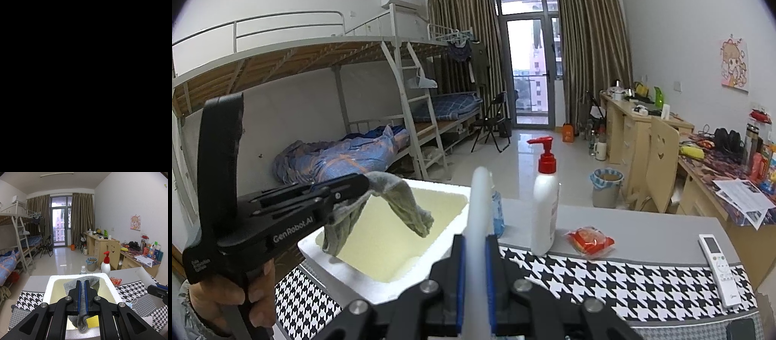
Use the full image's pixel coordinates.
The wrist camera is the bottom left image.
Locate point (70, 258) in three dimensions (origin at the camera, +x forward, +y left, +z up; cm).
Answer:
(258.9, 45.9, -9.4)

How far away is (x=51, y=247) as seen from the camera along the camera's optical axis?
3189 mm

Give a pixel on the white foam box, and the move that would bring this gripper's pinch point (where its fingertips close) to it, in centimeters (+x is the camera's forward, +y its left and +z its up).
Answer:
(112, 288), offset (5.4, -7.7, -3.7)

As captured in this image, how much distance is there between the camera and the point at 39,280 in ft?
1.397

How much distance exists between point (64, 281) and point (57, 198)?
13.891 feet

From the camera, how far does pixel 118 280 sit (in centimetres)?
41.6

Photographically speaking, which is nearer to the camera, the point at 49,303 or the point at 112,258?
the point at 49,303

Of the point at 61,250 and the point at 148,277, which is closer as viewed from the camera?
the point at 148,277

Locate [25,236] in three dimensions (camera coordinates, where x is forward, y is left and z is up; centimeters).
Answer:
(153.6, 144.4, 51.4)

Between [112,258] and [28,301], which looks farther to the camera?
[112,258]

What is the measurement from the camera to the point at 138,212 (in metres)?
1.123

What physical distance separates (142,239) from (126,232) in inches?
26.20

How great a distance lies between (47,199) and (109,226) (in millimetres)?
3070

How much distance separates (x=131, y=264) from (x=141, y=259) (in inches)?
5.67

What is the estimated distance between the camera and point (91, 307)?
6.6 cm

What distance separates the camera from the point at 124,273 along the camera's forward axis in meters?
0.522

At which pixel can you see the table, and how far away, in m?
[127, 274], 0.517 m

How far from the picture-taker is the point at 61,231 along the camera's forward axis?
367.5cm

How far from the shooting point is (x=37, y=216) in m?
2.238

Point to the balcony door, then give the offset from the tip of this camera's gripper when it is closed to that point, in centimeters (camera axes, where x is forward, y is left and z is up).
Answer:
(61,223), offset (341.7, 108.3, 161.9)
